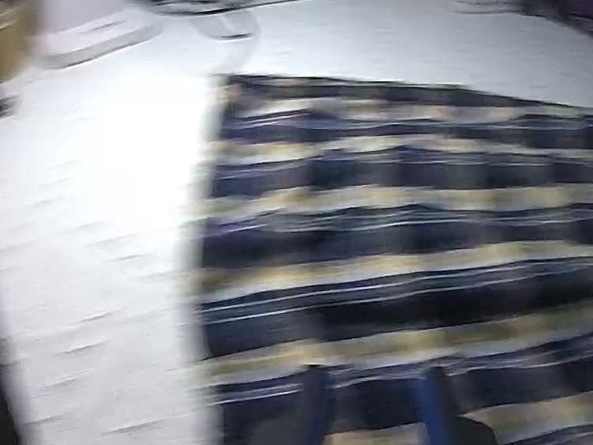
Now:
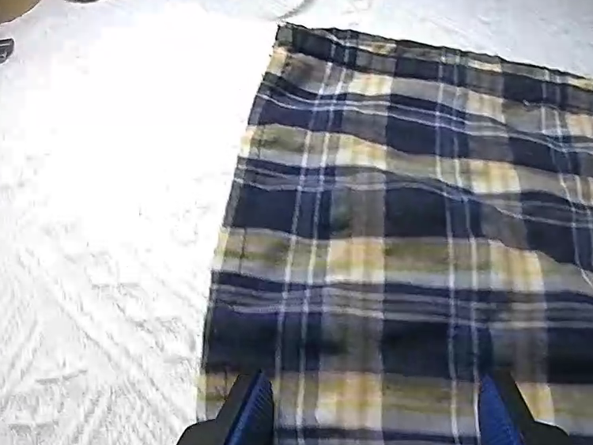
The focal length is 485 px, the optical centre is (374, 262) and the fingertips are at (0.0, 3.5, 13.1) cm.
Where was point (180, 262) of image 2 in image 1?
[169, 266]
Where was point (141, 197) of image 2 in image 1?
[137, 210]
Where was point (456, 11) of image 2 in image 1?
[351, 53]
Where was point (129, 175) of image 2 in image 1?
[126, 193]
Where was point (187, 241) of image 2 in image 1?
[174, 240]
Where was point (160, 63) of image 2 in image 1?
[137, 111]
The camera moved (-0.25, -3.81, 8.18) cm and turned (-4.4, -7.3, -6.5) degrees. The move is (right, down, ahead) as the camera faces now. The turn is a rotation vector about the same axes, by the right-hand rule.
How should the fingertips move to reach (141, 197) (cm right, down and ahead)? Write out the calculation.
In image 1: (137, 210)
Lens distortion: too large to triangulate
Depth by eye ≈ 15.3 cm
Right of the camera ≈ -8.0 cm
Down from the camera ≈ -2.3 cm
From the fingertips = (right, down, depth) − fingertips = (-8.0, -2.3, 15.3) − (0.0, 3.5, 13.1) = (-8.0, -5.8, 2.2) cm
Between the fingers? no
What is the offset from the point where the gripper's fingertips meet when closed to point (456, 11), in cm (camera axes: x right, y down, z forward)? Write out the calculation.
In image 1: (351, 53)
Lens distortion: too large to triangulate
Depth by eye ≈ 25.9 cm
Right of the camera ≈ 4.9 cm
Down from the camera ≈ -15.0 cm
From the fingertips = (right, down, depth) − fingertips = (4.9, -15.0, 25.9) − (0.0, 3.5, 13.1) = (4.9, -18.5, 12.8) cm
Between the fingers? no
